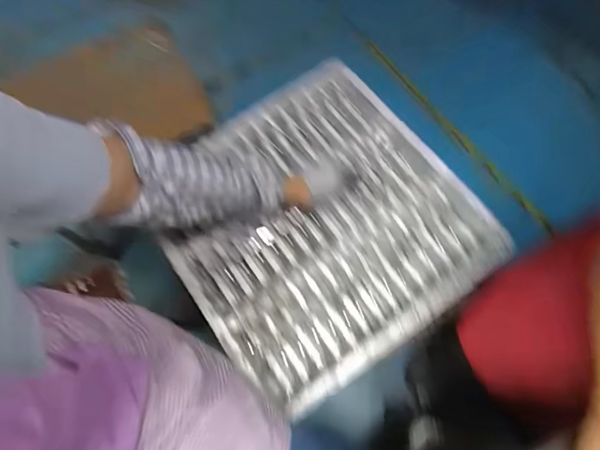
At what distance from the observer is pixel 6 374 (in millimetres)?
240

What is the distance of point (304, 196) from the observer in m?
0.644

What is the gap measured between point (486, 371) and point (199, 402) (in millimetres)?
467

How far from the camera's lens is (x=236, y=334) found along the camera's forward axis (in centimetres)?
70.2

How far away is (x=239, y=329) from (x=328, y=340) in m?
0.162

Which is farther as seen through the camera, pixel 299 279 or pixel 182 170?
pixel 299 279

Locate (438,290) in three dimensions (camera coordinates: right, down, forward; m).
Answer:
(0.253, 0.120, 0.708)

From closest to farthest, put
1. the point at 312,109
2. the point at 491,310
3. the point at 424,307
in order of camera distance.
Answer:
the point at 491,310, the point at 424,307, the point at 312,109

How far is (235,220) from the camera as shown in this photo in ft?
2.462

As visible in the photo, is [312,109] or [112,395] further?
[312,109]

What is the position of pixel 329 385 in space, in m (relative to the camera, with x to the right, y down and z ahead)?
(0.050, 0.268, 0.655)

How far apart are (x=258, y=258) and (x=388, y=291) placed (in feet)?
0.844

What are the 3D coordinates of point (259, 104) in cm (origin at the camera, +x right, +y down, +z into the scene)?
(-8.9, -26.5, 87.1)

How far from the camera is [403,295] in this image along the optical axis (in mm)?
719

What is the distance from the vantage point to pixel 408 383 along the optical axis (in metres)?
1.133

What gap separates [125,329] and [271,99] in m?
0.565

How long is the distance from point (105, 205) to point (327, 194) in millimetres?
448

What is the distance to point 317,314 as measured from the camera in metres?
0.729

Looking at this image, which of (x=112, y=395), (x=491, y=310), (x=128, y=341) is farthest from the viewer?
(x=491, y=310)

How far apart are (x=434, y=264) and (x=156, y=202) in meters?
0.516

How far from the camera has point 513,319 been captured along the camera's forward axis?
59.2cm

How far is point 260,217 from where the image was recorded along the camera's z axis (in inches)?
29.29

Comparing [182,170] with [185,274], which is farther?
[185,274]
